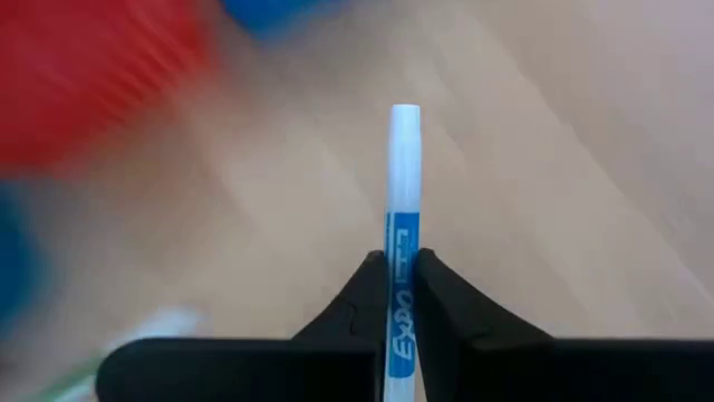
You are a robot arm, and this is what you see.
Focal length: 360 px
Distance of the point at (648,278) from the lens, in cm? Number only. 14.3
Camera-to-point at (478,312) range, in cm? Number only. 6.7
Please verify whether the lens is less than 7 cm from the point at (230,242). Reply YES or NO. NO.
